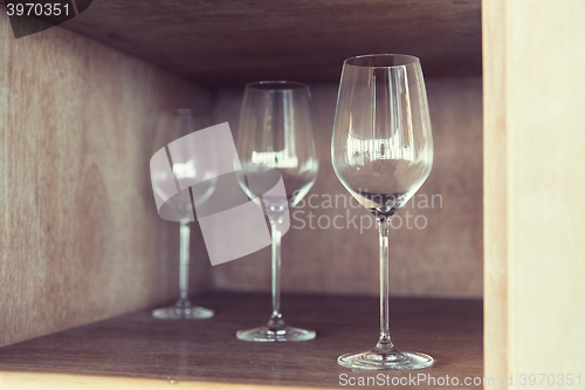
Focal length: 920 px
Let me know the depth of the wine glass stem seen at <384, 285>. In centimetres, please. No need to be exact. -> Approx. 66 cm.
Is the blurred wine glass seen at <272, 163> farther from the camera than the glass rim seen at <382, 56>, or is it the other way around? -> The blurred wine glass.
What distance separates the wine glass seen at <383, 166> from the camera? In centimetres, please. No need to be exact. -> Approx. 64 cm.
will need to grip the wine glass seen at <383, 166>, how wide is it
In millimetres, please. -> Approx. 70 mm.
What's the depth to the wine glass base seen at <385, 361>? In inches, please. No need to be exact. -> Approx. 26 in.
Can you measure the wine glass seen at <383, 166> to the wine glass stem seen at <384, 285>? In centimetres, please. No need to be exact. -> Approx. 9 cm.
